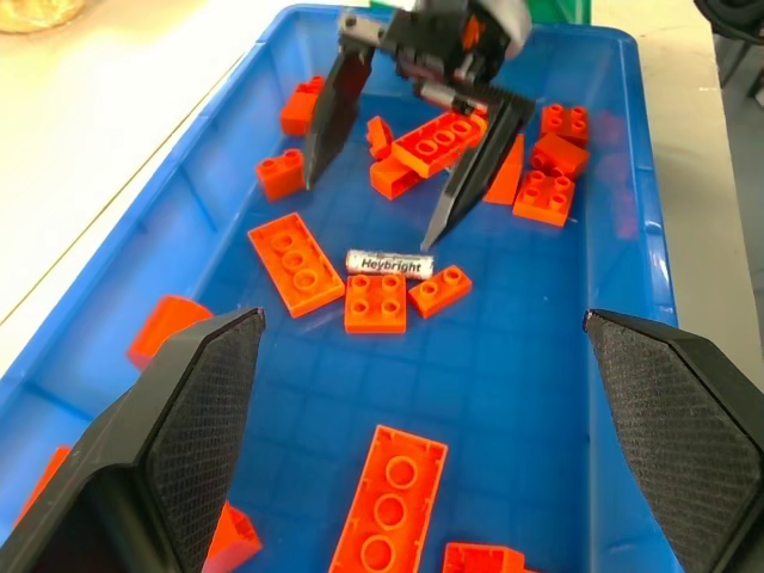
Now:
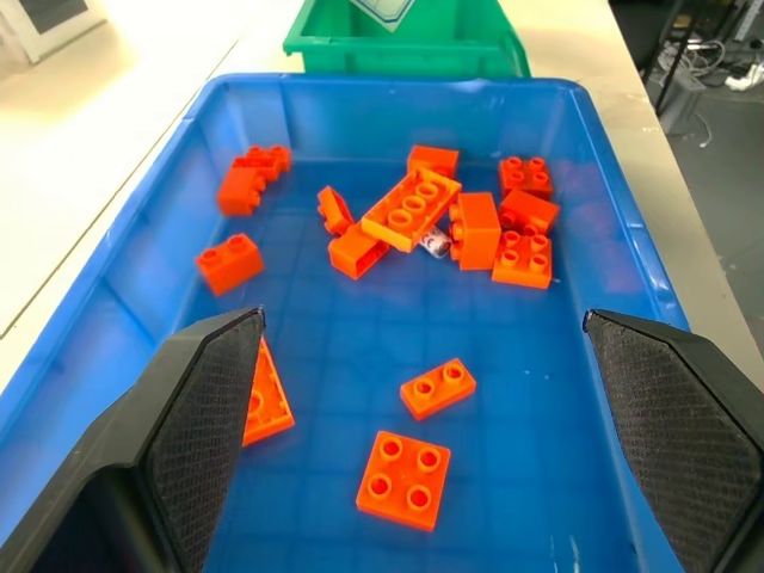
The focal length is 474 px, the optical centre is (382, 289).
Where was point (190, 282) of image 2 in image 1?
[250, 185]
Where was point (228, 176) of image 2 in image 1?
[291, 98]
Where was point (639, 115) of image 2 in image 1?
[701, 73]
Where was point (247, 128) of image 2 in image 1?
[312, 56]
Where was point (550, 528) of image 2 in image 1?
[519, 415]
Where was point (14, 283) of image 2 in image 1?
[109, 175]
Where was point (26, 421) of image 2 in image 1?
[119, 265]
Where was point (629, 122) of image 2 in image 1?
[688, 80]
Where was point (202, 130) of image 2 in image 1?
[271, 54]
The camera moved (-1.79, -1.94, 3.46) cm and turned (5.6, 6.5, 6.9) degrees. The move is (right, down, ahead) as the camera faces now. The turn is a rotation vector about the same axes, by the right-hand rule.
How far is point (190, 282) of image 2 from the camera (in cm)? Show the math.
In image 1: (250, 185)
Lens distortion: small
Without the rotation = (250, 185) rotated by (-5.6, -6.5, -6.9) degrees = (183, 250)
Disparity in y = 250 - 282 = -32 px
Pixels from centre = 250 - 289 = -39 px
Depth = (focal length * move down - pixels from centre * move ahead) / disparity = (474 * (-1.94) - (-39) * 3.46) / (-32) = (-919.56 - (-134.94)) / (-32) = -784.62 / (-32) = 24.5 cm
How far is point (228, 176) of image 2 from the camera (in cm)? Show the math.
In image 1: (291, 98)
Lens distortion: small
Without the rotation = (291, 98) rotated by (-5.6, -6.5, -6.9) degrees = (218, 160)
Disparity in y = 160 - 176 = -16 px
Pixels from centre = 160 - 289 = -129 px
Depth = (focal length * move down - pixels from centre * move ahead) / disparity = (474 * (-1.94) - (-129) * 3.46) / (-16) = (-919.56 - (-446.34)) / (-16) = -473.22 / (-16) = 29.6 cm
